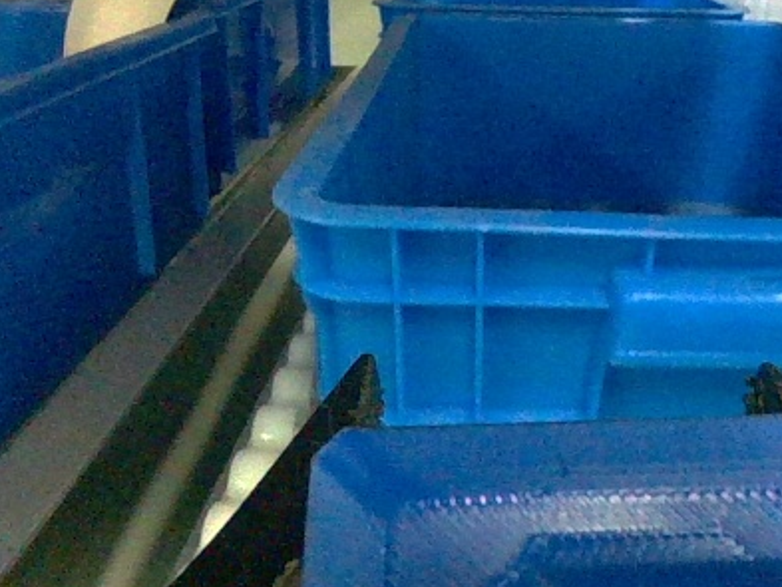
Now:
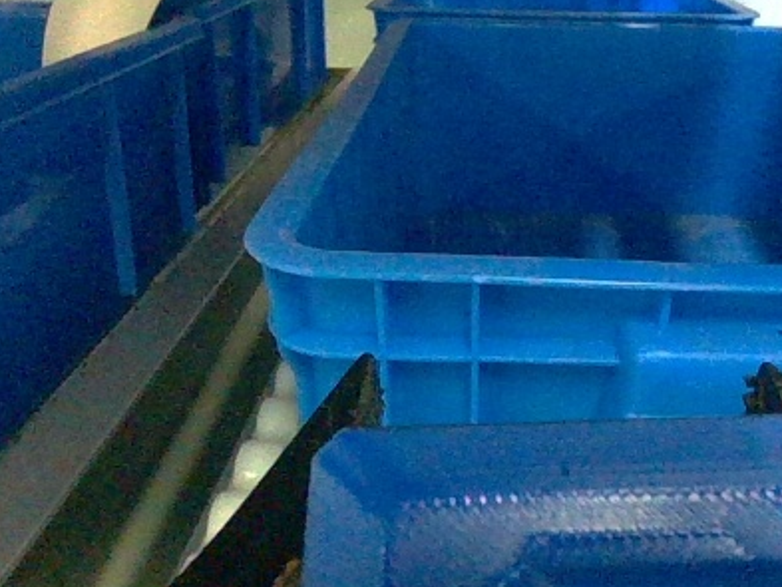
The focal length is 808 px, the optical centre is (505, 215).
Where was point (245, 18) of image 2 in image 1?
[255, 14]
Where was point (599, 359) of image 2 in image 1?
[592, 303]
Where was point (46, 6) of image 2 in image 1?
[67, 2]
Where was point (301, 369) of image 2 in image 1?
[322, 315]
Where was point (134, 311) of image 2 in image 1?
[154, 288]
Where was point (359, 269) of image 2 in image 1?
[377, 219]
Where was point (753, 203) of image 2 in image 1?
[744, 191]
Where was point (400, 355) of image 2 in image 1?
[412, 299]
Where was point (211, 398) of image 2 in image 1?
[229, 369]
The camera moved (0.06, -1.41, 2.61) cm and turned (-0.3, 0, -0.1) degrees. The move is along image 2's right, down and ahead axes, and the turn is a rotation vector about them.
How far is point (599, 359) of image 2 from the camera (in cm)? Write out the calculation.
Same point in image 1: (592, 303)
Lens distortion: small
With the camera's turn undone = (592, 303) rotated by (0.3, 0, 0.1) degrees = (592, 299)
Disparity in y = 299 − 359 = -60 px
Pixels from centre = 299 − 215 = 84 px
Depth = (focal length × move down − pixels from centre × move ahead) ÷ disparity = (808 × (-1.41) − 84 × 2.61) ÷ (-60) = (-1139.28 − 219.24) ÷ (-60) = -1358.52 ÷ (-60) = 22.6 cm
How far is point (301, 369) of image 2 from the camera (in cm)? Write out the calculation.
Same point in image 1: (322, 315)
Lens distortion: small
With the camera's turn undone = (322, 315) rotated by (0.3, 0, 0.1) degrees = (322, 310)
Disparity in y = 310 − 369 = -59 px
Pixels from centre = 310 − 215 = 95 px
Depth = (focal length × move down − pixels from centre × move ahead) ÷ disparity = (808 × (-1.41) − 95 × 2.61) ÷ (-59) = (-1139.28 − 247.95) ÷ (-59) = -1387.23 ÷ (-59) = 23.5 cm
